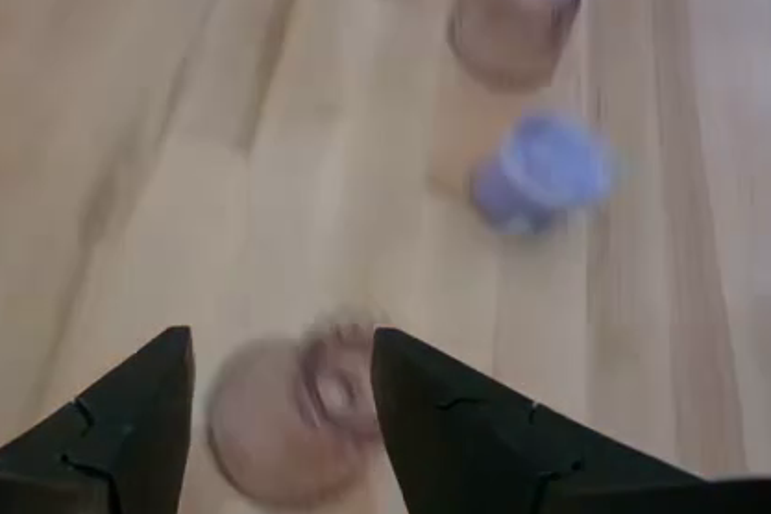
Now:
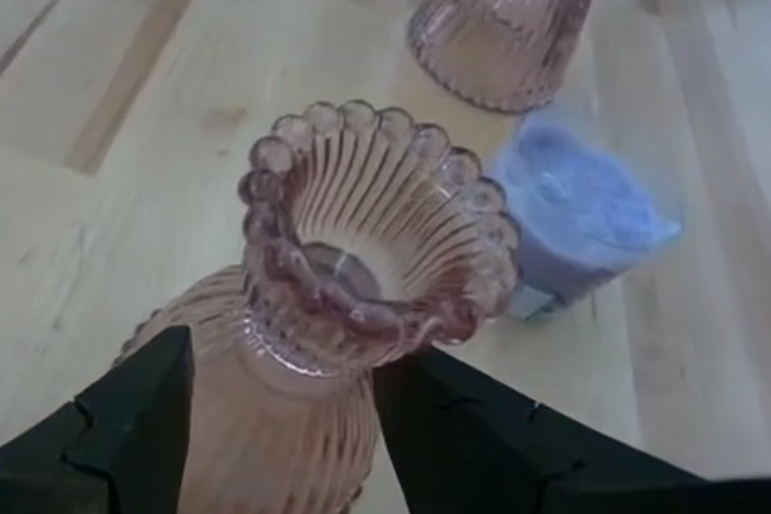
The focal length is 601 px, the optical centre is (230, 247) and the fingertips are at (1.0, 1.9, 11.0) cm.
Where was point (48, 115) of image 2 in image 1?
[218, 114]
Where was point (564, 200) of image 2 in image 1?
[544, 168]
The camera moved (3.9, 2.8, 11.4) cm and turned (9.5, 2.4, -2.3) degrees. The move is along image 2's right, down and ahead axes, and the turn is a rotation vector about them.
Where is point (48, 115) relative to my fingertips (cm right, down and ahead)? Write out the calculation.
Match in image 1: (218, 114)
Lens distortion: small
Without the rotation = (218, 114) rotated by (-9.5, -2.4, 2.3) degrees = (197, 215)
Parallax in x = 197 - 48 = 149 px
Pixels from centre = 197 - 230 = -33 px
Depth = (focal length · move right - pixels from centre · move ahead) / parallax = (601 · 3.9 - (-33) · 11.4) / 149 = (2343.9 - (-376.2)) / 149 = 2720.1 / 149 = 18.3 cm
Right of the camera = (x - centre x) · depth / focal length = (48 - 230) · 18.3 / 601 = -5.5 cm
Down from the camera = (y - centre y) · depth / focal length = (115 - 247) · 18.3 / 601 = -4.0 cm
Offset = (right, down, depth) - fingertips = (-5.5, -4.0, 18.3) - (1.0, 1.9, 11.0) = (-6.5, -5.9, 7.3) cm
Would the fingertips close on that exact spot? no
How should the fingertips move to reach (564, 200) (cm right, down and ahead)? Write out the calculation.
Match in image 1: (544, 168)
Lens distortion: small
Without the rotation = (544, 168) rotated by (-9.5, -2.4, 2.3) degrees = (512, 280)
Parallax in y = 280 - 200 = 80 px
Pixels from centre = 280 - 247 = 33 px
Depth = (focal length · move down - pixels from centre · move ahead) / parallax = (601 · 2.8 - 33 · 11.4) / 80 = (1682.8 - 376.2) / 80 = 1306.6 / 80 = 16.3 cm
Right of the camera = (x - centre x) · depth / focal length = (564 - 230) · 16.3 / 601 = 9.1 cm
Down from the camera = (y - centre y) · depth / focal length = (200 - 247) · 16.3 / 601 = -1.3 cm
Offset = (right, down, depth) - fingertips = (9.1, -1.3, 16.3) - (1.0, 1.9, 11.0) = (8.1, -3.2, 5.3) cm
Would the fingertips close on that exact spot? no
